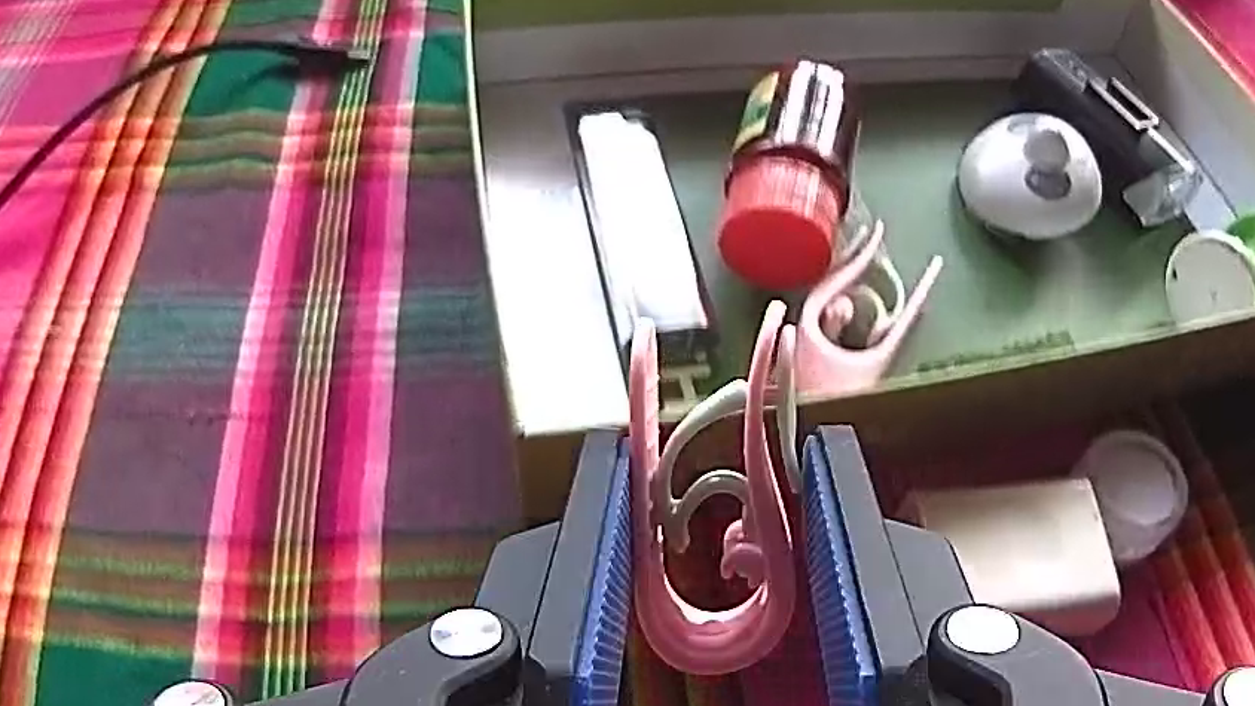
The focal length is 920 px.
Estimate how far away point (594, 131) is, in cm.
24.3
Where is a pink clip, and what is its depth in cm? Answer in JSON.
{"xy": [824, 366], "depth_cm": 19.0}
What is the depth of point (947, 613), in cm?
7.9
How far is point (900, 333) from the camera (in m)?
0.196
